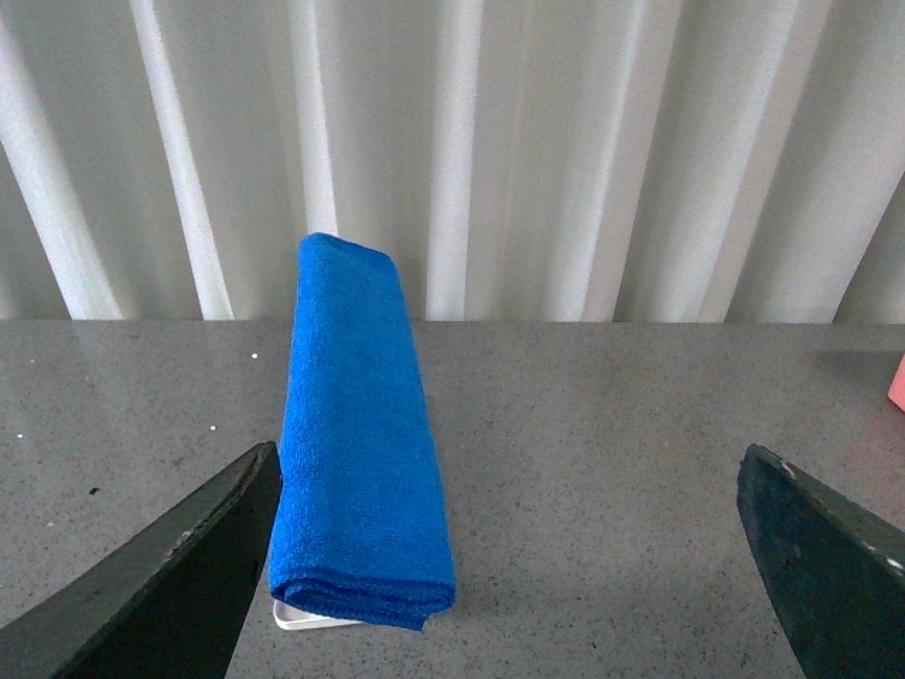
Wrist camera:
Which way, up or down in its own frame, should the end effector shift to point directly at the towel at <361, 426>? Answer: Down.
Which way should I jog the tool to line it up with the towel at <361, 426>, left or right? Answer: Left.
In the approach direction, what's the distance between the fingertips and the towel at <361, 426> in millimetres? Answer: 193 mm.
